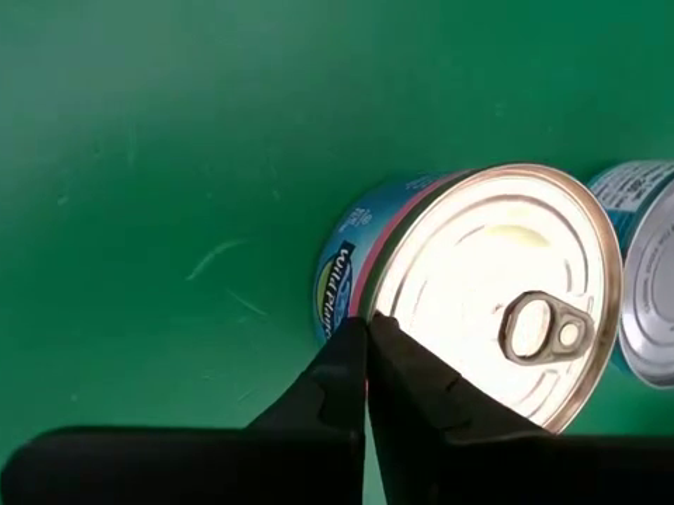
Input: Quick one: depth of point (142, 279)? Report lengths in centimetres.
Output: 12.3
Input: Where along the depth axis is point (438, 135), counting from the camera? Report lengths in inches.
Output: 5.9
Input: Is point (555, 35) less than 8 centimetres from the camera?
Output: no
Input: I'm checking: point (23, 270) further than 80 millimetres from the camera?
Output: yes
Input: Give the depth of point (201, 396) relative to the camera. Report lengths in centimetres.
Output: 13.6
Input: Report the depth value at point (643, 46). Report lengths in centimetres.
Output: 17.6
